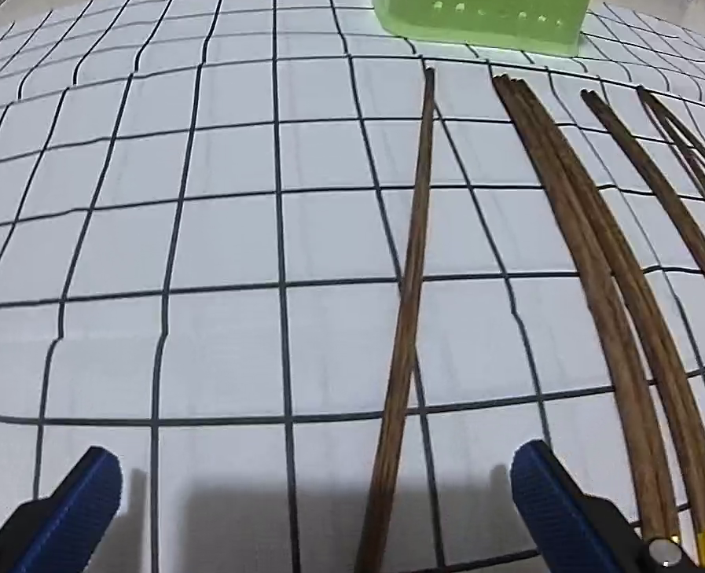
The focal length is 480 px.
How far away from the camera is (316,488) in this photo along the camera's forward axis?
0.13m

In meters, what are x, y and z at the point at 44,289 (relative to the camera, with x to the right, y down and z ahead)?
(-0.114, 0.000, 0.154)

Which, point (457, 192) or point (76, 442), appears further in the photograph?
point (457, 192)

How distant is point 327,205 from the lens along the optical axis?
18.5 centimetres

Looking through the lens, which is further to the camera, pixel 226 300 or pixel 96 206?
pixel 96 206

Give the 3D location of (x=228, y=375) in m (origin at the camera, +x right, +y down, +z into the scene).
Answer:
(-0.038, 0.027, 0.142)

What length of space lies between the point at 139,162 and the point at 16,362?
0.334ft

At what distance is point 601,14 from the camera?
0.35m

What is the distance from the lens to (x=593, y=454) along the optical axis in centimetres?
13.5

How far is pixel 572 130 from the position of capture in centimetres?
23.0

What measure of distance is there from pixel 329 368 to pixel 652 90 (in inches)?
11.81

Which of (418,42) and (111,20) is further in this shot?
(111,20)

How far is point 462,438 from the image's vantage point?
0.14 metres

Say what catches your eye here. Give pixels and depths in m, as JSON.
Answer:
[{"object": "others", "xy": [631, 300], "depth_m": 0.168}, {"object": "white checked cloth", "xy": [81, 261], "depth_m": 0.162}]

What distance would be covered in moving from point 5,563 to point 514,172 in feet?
0.73

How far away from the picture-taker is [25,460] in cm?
11.9

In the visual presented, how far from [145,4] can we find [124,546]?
36.3 centimetres

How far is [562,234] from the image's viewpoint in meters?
0.19
